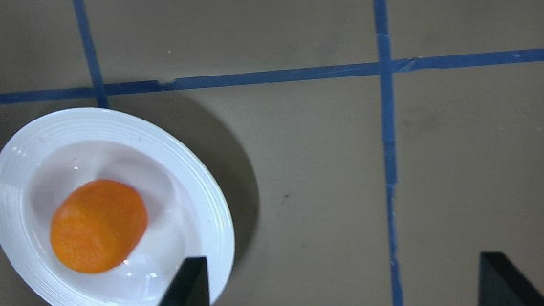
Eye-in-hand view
Query: Along the direction of approach, how far does the orange at (98, 224) lie ahead of the tips?
Result: 7.0 in.
Query: Along the direction of approach, how far does the white round plate at (71, 147) lie ahead of the tips?
Result: 8.3 in.
Query: From the jaws, how far left or right is the white round plate at (71, 147)?
Result: Left by 8.3 in.
Query: Is the orange at (98, 224) on the gripper's right or left side?
Result: Left.
Query: Looking at the wrist camera feed, what's the up/down separation between the white round plate at (71, 147) and the gripper's pointing line?
Result: Up by 0.1 in.
